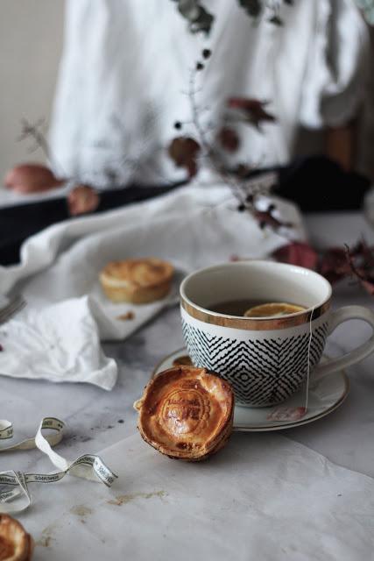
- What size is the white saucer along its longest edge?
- About 14.3 centimetres.
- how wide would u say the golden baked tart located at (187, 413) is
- About 6.6 centimetres.
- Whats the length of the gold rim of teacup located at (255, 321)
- About 10.3 centimetres.
